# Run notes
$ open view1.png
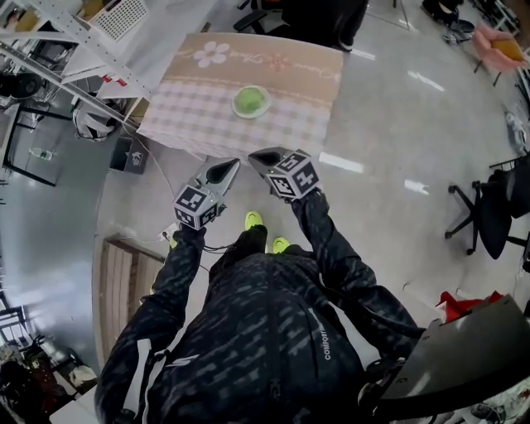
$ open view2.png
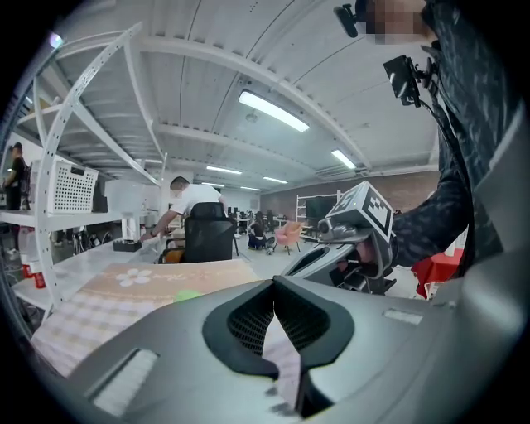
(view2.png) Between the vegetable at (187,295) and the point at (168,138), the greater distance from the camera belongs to the point at (168,138).
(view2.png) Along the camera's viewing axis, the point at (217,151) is 3.6 meters out.
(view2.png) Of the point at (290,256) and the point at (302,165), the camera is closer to the point at (290,256).
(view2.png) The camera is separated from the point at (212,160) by 4.4 meters.
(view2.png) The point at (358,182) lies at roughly 3.8 meters from the camera.
